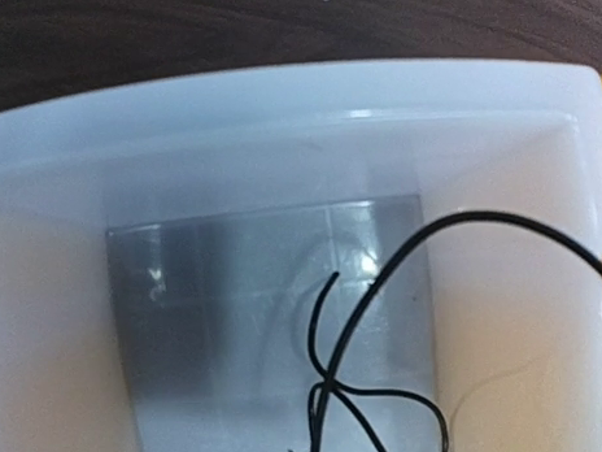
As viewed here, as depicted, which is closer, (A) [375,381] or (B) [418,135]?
(B) [418,135]

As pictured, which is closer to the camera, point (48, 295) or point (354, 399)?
point (48, 295)

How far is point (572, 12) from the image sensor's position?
0.149m

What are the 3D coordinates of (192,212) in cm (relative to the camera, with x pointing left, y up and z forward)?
(3.0, 0.4, 12.0)

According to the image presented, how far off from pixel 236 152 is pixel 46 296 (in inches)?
2.21

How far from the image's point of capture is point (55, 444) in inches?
2.87

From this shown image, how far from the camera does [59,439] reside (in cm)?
7.5

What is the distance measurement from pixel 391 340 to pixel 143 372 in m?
0.078

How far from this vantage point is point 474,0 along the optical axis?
14.5 centimetres

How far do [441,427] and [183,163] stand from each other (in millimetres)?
117

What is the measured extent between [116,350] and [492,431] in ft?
0.355

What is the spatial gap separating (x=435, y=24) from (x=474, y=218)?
8.6 cm

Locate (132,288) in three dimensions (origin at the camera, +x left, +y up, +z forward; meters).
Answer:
(0.052, -0.019, 0.127)

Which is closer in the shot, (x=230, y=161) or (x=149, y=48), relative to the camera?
(x=230, y=161)

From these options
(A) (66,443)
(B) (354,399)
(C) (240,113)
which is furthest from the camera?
(B) (354,399)

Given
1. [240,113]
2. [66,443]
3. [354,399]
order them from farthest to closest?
1. [354,399]
2. [66,443]
3. [240,113]

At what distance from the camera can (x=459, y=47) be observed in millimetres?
143

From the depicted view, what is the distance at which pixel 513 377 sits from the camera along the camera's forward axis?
0.081 metres

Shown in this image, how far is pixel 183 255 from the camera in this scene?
12.8cm

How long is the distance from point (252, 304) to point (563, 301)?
88 millimetres

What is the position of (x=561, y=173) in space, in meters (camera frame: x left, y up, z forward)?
(-0.042, 0.009, 0.062)

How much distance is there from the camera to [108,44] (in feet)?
0.445

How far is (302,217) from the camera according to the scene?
0.131m
